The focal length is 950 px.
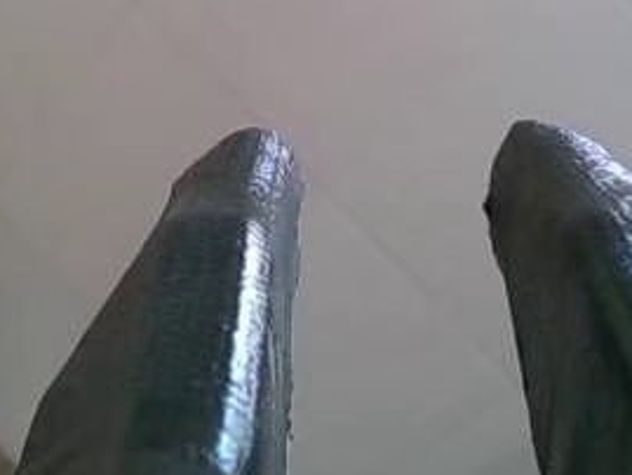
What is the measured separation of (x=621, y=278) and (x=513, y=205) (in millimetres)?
24

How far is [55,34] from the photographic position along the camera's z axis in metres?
0.745

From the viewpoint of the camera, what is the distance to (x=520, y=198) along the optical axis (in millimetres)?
92

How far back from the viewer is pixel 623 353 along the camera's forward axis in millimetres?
66

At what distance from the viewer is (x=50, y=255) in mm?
829

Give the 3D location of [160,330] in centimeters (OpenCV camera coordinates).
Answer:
(-1.0, 0.6, 6.5)

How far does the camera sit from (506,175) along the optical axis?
0.097 metres

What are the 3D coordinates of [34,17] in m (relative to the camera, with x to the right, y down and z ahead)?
(-0.228, -0.177, 0.747)

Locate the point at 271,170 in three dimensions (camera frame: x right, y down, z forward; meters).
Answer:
(-0.004, -0.006, 0.089)

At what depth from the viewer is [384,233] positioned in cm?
67.6

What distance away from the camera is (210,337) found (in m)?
0.065

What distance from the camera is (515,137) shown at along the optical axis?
98mm

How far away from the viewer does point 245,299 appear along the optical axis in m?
0.068
